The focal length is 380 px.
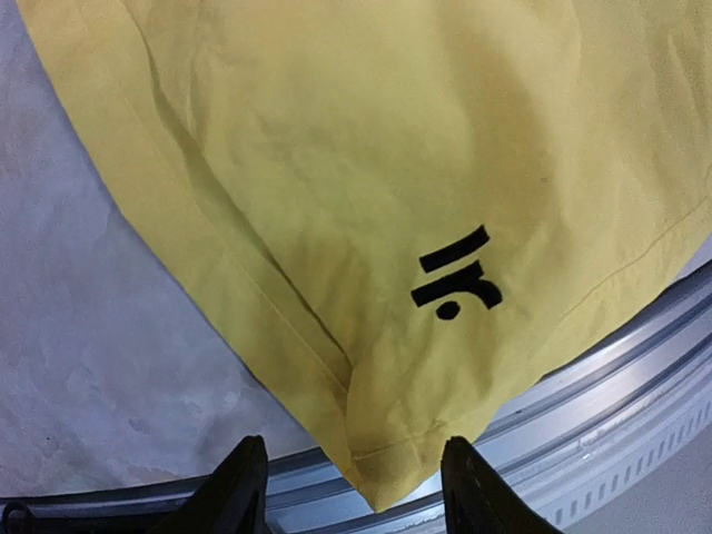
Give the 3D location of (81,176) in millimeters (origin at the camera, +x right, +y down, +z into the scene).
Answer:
(-103, -32, 116)

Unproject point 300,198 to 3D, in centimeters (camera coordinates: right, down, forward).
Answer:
(-1.7, -2.1, 12.3)

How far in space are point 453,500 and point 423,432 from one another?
0.04 m

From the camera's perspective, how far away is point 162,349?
0.425 ft

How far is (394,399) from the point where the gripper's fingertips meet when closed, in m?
0.03

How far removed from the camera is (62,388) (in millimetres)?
127

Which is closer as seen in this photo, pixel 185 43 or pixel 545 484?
pixel 185 43

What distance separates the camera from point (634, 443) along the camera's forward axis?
167 millimetres

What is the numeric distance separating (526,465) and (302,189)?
166 millimetres

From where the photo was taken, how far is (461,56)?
11.5 centimetres

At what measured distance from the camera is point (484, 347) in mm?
120

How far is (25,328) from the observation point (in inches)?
4.76

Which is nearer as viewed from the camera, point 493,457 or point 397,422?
point 397,422

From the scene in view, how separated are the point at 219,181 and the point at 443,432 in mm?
112

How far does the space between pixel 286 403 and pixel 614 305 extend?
0.14 metres

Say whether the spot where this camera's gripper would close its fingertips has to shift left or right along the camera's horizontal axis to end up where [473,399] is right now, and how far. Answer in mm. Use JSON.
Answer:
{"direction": "right", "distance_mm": 40}

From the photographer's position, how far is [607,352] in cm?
15.3

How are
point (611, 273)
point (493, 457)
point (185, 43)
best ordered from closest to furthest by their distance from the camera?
point (185, 43) → point (611, 273) → point (493, 457)

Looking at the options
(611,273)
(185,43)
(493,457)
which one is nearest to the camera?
(185,43)

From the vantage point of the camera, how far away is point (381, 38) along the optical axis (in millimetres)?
113

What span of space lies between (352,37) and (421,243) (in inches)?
2.91

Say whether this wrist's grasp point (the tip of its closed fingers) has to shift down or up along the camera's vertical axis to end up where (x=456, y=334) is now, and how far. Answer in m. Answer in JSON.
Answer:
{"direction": "up", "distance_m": 0.028}

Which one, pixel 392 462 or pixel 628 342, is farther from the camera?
pixel 628 342

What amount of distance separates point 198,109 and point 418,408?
122mm

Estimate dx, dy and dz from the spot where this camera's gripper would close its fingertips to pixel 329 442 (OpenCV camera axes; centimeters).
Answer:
(-1.0, 1.9, 4.5)

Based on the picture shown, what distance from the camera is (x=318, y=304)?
0.429 feet

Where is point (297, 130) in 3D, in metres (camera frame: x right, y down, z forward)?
(-0.018, -0.042, 0.116)
